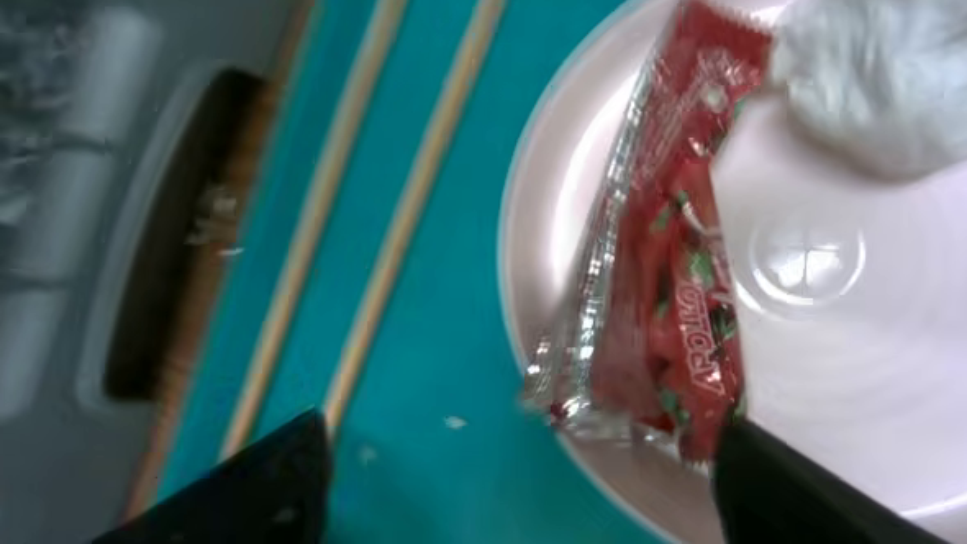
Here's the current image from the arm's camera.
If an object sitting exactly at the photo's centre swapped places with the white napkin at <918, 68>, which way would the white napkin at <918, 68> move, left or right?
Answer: left
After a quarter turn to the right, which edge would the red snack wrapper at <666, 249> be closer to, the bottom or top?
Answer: bottom
